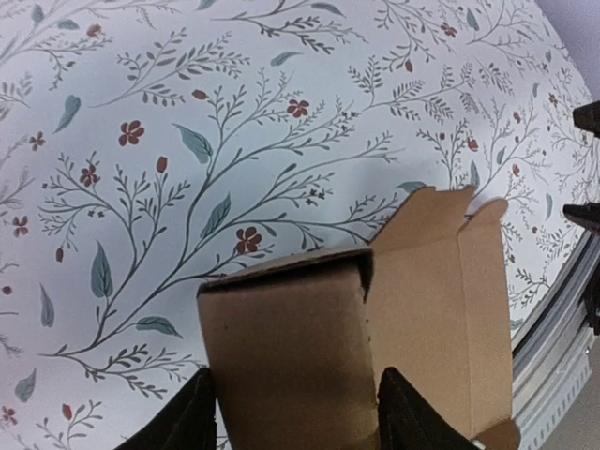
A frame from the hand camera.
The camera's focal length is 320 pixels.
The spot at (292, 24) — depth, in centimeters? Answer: 20 centimeters
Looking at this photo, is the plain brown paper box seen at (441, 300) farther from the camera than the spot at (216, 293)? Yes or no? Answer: yes
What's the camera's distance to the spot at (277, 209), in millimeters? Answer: 184 millimeters
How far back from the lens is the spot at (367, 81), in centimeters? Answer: 21 centimeters
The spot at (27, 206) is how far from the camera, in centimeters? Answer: 15 centimeters
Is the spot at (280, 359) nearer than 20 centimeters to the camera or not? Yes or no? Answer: yes
